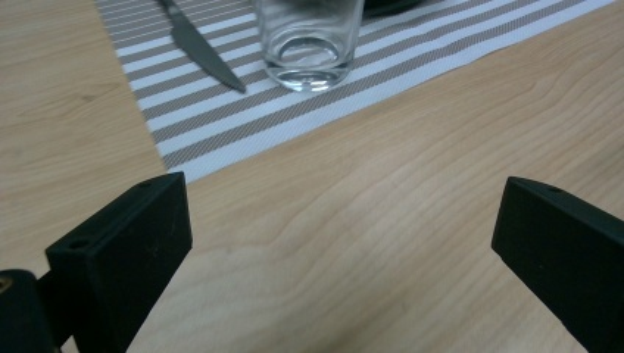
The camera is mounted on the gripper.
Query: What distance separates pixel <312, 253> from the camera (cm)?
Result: 15.1 centimetres
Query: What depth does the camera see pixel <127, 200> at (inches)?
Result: 2.9 inches
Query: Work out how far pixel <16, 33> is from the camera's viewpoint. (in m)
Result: 0.260 metres
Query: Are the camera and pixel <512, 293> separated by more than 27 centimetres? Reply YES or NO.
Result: NO
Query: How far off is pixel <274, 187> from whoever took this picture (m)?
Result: 0.172 metres
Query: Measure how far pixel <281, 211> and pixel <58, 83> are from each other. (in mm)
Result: 192 millimetres
